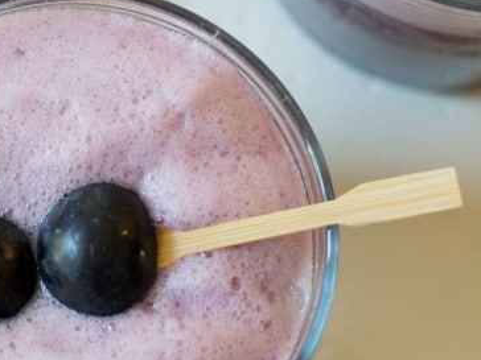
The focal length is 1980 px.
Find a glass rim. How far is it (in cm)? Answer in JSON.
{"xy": [308, 323], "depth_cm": 31.3}
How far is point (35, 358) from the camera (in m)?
0.31
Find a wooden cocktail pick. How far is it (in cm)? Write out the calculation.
Pixel: (325, 212)
Edges: (159, 249), (457, 183)
Size in pixels = √((457 - 159)² + (249 - 183)²) = 305 px
Actual size ≈ 4.7 cm
Depth = focal length × actual size / size in pixels = 1980 × 4.7 / 305 = 30.5 cm
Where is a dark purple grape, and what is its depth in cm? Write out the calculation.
Pixel: (98, 249)
Edges: (97, 315), (99, 183)
Size in pixels = √((99 - 97)² + (315 - 183)²) = 132 px
Actual size ≈ 2.0 cm
Depth = focal length × actual size / size in pixels = 1980 × 2.0 / 132 = 30.0 cm
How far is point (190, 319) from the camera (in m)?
0.31
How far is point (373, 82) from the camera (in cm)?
36.9
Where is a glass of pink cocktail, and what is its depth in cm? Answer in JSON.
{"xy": [17, 164], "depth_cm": 31.7}
